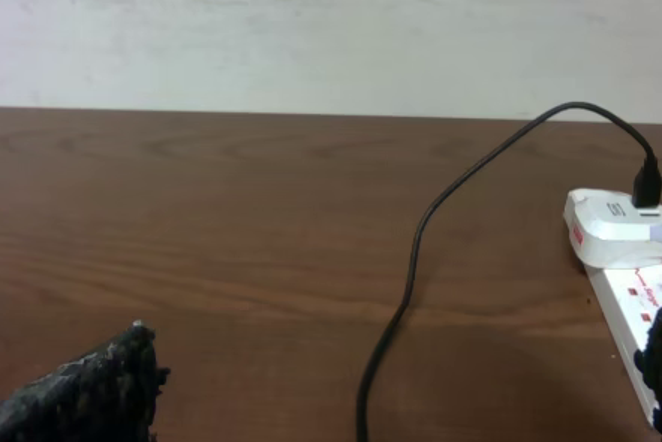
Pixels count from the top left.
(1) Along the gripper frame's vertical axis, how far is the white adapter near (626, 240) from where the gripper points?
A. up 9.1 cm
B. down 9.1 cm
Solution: B
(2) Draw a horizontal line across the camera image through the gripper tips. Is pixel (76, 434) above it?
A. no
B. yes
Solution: A
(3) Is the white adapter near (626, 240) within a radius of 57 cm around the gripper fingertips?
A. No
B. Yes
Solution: B
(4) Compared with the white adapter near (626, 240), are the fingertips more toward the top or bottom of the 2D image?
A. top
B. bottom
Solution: B
